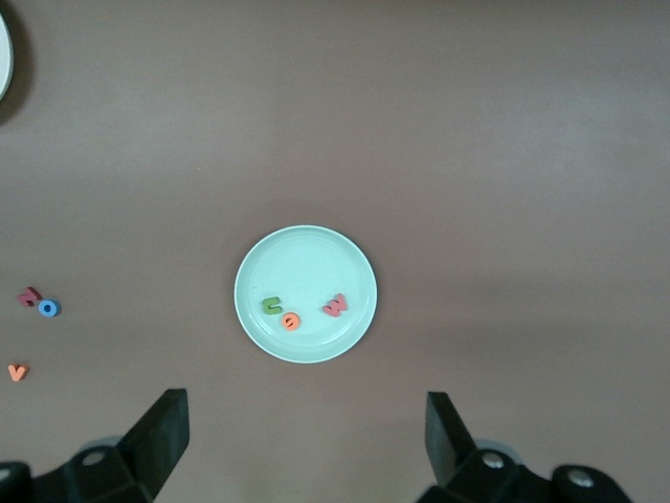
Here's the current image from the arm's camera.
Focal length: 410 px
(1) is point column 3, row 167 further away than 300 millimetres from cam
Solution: yes
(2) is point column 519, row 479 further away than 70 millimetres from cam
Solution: yes
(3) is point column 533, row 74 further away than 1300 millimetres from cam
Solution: no
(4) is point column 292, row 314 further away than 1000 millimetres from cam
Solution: no
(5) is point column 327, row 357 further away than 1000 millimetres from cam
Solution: no
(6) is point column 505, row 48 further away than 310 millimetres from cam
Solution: yes
